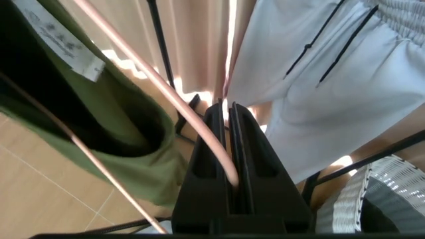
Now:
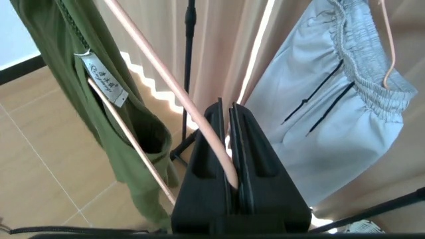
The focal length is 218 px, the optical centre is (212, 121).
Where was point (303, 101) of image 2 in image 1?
[306, 46]
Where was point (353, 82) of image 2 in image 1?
[376, 7]
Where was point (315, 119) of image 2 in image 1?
[324, 65]
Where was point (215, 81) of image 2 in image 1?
[196, 45]
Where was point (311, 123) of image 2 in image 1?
[321, 72]
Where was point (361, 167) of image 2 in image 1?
[398, 115]
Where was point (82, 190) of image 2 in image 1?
[93, 193]
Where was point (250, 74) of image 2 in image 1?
[234, 25]
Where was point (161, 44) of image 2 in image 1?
[125, 18]
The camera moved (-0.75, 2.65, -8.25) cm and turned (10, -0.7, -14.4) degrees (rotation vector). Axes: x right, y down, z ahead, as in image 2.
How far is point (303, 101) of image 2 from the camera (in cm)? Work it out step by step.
Match in image 1: (306, 46)
Lens distortion: small
With the camera's turn undone = (306, 46) rotated by (-10, 0.7, 14.4) degrees = (317, 111)
Parallax in x = 317 - 303 = 14 px
Pixels from centre = 317 - 212 = 105 px
Depth = (focal length * move right - pixels from centre * move ahead) / parallax = (218 * (-0.75) - 105 * (-8.25)) / 14 = (-163.5 - (-866.25)) / 14 = 702.75 / 14 = 50.2 cm
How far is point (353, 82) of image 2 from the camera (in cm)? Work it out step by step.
Match in image 1: (376, 7)
Lens distortion: small
With the camera's turn undone = (376, 7) rotated by (-10, 0.7, 14.4) degrees = (389, 92)
Parallax in x = 389 - 353 = 36 px
Pixels from centre = 389 - 212 = 177 px
Depth = (focal length * move right - pixels from centre * move ahead) / parallax = (218 * (-0.75) - 177 * (-8.25)) / 36 = (-163.5 - (-1460.25)) / 36 = 1296.75 / 36 = 36.0 cm
